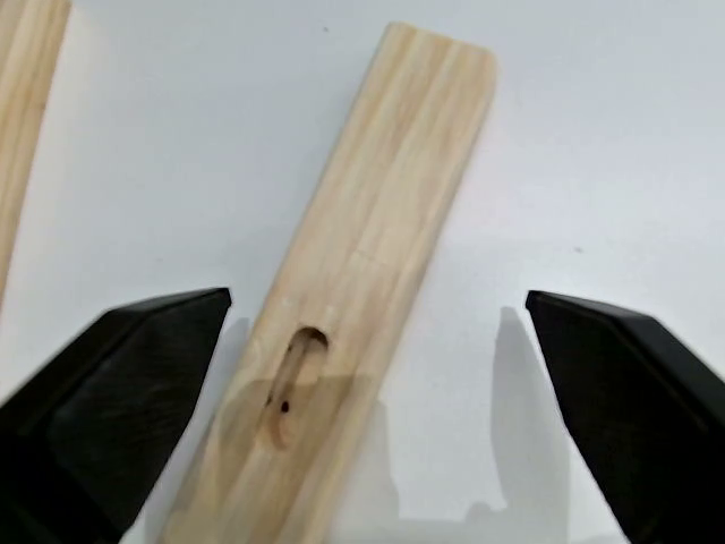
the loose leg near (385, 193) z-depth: 4.0in
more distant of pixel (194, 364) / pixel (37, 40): Pixel (37, 40)
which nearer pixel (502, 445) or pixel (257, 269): Pixel (502, 445)
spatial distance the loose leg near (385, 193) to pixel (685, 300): 3.8in
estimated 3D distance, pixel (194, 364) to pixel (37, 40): 7.2in
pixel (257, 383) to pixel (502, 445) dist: 2.9in
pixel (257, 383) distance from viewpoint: 3.7in
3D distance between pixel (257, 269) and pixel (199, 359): 1.9in
